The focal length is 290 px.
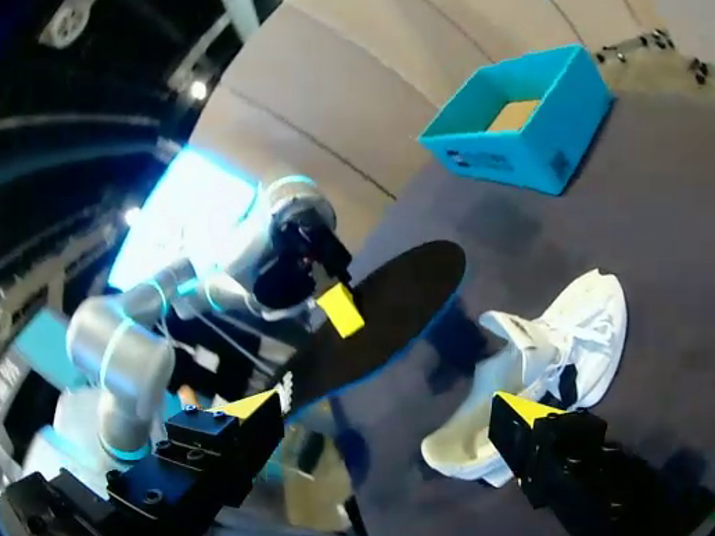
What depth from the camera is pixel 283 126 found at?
1.663 metres

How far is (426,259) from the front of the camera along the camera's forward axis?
0.224 m

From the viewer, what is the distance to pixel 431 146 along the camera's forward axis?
2.110 ft

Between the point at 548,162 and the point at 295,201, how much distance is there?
38.1 centimetres

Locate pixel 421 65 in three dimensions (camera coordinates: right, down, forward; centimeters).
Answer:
(36.7, -130.1, 150.1)

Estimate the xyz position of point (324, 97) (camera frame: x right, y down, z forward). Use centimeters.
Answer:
(-22.2, -105.0, 157.4)

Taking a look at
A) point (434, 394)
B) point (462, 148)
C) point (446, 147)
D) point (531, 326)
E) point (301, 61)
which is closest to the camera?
point (531, 326)

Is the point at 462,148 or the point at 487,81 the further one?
the point at 487,81

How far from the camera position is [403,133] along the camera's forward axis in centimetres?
170.7

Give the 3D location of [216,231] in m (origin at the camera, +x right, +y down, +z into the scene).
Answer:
(-0.891, -0.238, 1.688)

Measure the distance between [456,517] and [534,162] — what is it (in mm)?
529

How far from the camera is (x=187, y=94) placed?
153.51 inches

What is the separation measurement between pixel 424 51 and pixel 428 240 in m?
1.602

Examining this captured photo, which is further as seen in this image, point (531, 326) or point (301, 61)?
point (301, 61)

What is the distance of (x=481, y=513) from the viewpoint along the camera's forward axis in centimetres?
23.9

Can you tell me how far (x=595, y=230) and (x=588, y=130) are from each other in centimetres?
21.7

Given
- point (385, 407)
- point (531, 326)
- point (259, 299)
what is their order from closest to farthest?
point (531, 326)
point (259, 299)
point (385, 407)

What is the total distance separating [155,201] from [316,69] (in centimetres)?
125.8

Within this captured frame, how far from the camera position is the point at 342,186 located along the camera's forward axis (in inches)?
74.61

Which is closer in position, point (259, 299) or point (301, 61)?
point (259, 299)

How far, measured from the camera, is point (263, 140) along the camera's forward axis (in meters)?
1.702

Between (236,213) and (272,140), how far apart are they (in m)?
0.521

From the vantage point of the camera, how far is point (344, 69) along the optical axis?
1.474 m
